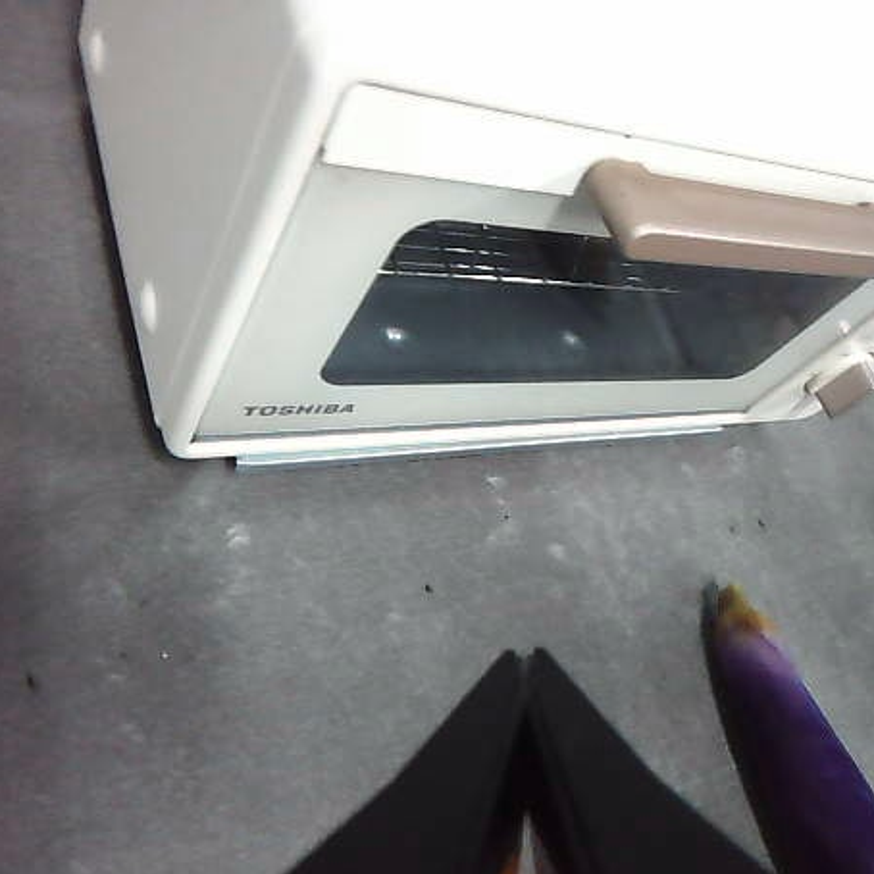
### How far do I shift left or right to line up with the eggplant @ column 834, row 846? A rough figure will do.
Right by 131 mm.

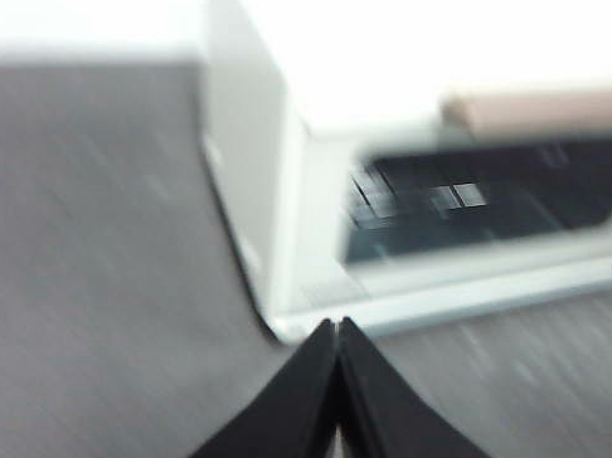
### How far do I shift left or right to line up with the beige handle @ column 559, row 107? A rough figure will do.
Right by 114 mm.

